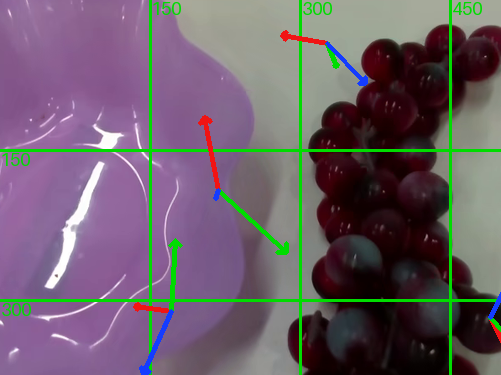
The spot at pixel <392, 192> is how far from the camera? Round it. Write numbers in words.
nineteen centimetres
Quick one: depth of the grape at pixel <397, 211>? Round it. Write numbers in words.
nineteen centimetres
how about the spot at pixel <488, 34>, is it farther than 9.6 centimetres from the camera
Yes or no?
yes
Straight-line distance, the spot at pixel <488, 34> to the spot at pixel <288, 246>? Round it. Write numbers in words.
thirteen centimetres
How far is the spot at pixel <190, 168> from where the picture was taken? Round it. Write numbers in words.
twenty-four centimetres
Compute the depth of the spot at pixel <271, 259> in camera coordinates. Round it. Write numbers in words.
twenty-three centimetres
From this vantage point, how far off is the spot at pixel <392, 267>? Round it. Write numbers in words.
eighteen centimetres
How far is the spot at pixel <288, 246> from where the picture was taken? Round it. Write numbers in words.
twenty-three centimetres
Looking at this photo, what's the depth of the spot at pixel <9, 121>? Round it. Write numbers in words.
twenty-seven centimetres
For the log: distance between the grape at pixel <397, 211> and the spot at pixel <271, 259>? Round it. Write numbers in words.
six centimetres
